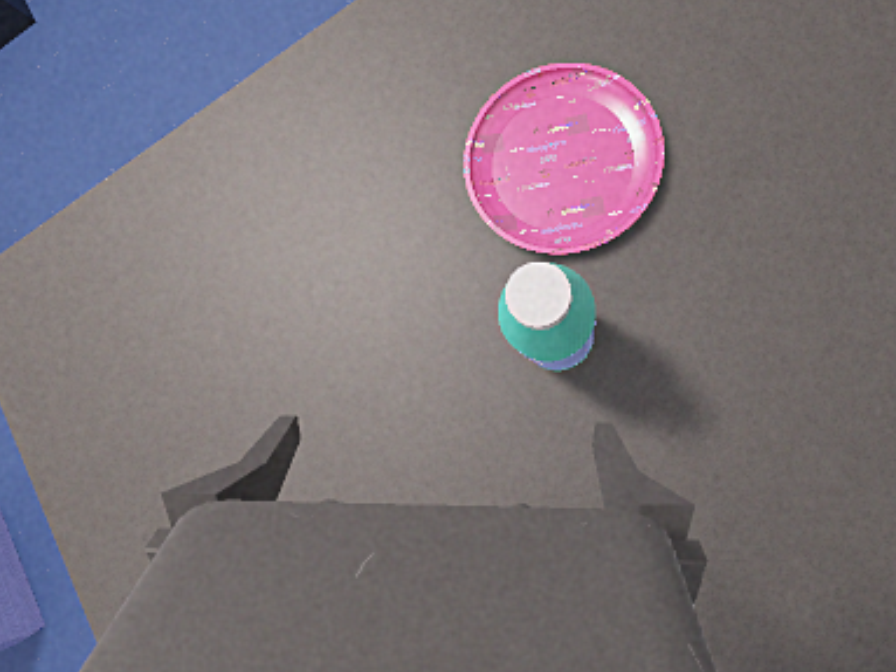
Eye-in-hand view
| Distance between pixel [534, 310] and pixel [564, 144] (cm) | 22.1 cm |
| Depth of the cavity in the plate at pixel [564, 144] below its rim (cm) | 1.1 cm |
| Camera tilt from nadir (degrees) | 16° |
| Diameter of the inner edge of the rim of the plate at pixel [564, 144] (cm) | 13.9 cm |
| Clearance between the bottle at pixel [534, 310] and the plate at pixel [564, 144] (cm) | 3.1 cm |
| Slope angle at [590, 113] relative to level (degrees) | 1° |
